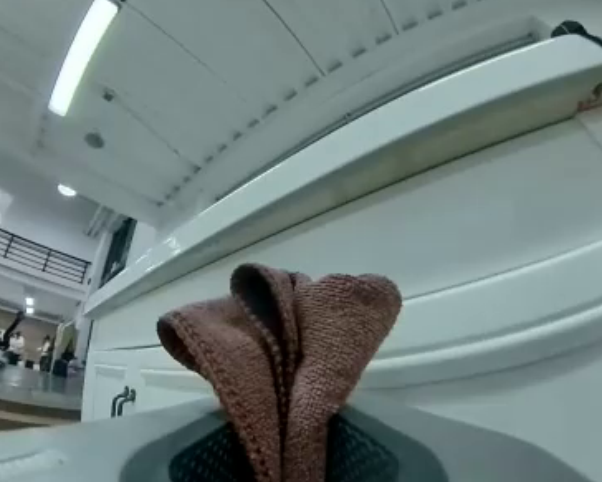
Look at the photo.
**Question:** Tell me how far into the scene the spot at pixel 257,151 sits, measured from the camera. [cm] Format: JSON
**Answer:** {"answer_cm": 250.8}

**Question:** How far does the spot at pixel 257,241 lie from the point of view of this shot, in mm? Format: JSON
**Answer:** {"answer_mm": 263}

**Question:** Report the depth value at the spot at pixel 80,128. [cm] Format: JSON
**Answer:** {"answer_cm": 218.3}

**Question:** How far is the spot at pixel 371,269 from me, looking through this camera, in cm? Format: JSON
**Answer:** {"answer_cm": 17.8}

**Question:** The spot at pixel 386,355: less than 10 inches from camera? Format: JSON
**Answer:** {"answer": true}

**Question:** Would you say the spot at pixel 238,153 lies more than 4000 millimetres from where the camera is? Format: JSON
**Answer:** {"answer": false}

